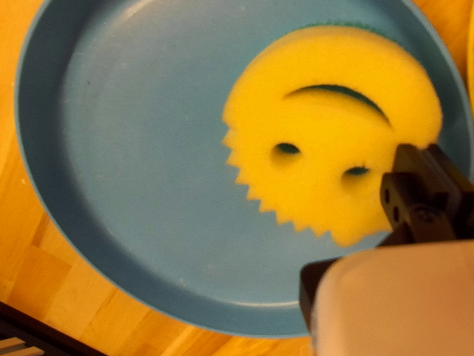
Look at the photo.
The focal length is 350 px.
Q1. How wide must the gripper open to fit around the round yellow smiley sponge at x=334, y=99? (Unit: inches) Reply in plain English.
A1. The physical width of the round yellow smiley sponge at x=334, y=99 comes out to 3.1 inches.

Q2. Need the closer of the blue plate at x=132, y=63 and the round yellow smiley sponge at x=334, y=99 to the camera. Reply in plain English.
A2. Depth-wise, of the blue plate at x=132, y=63 and the round yellow smiley sponge at x=334, y=99, the nearer is the round yellow smiley sponge.

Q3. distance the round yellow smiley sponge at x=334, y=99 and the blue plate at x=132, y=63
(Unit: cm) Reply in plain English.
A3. The blue plate at x=132, y=63 lies at a distance from the round yellow smiley sponge at x=334, y=99 of about 11.5 centimetres.

